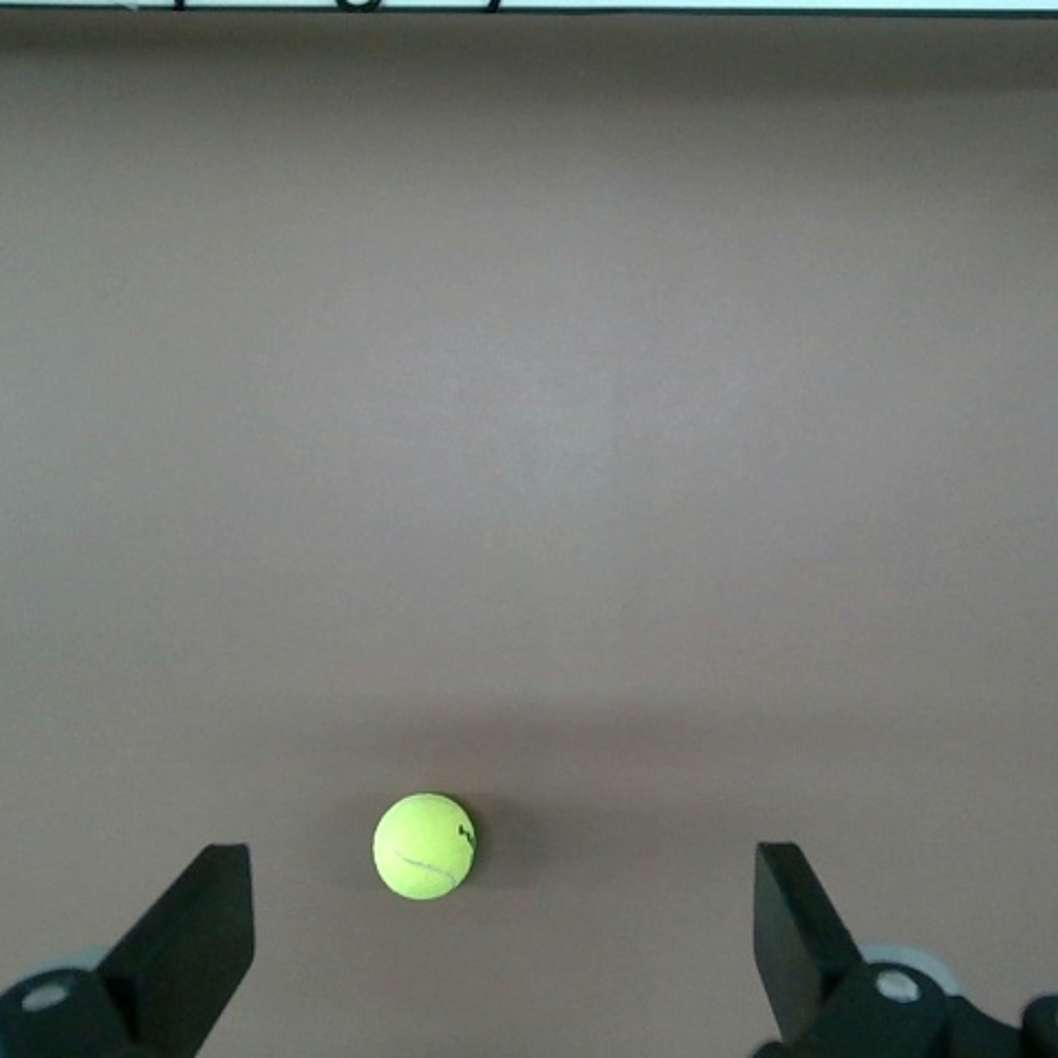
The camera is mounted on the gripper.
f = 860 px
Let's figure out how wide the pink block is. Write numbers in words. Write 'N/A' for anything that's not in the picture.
N/A
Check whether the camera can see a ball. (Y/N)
Y
